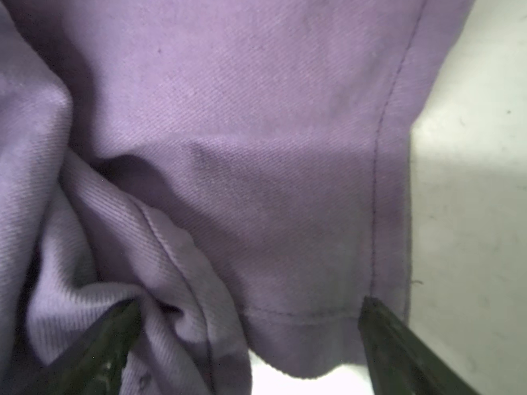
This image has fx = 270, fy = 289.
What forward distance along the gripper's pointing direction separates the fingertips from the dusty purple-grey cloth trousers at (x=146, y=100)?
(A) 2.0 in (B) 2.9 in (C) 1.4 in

(C) 1.4 in

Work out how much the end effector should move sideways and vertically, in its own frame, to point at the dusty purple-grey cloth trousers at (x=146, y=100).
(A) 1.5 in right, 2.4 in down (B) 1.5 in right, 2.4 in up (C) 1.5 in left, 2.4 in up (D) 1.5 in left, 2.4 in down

(C) 1.5 in left, 2.4 in up

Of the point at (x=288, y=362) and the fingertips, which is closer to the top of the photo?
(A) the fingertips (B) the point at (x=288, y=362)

(A) the fingertips

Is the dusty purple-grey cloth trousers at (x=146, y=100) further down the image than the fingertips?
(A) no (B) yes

(A) no

